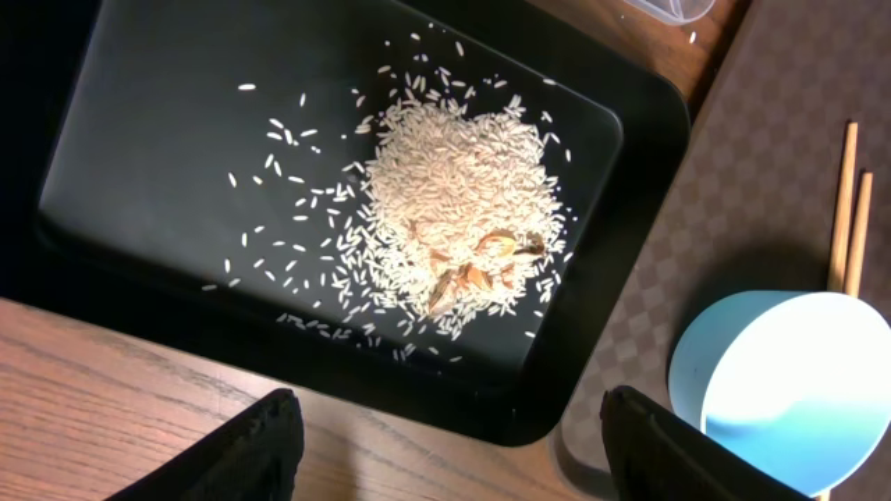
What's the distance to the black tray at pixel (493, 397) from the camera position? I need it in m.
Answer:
0.251
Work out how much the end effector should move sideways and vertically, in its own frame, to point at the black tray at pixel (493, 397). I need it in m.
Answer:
0.025 to the right and 0.111 down
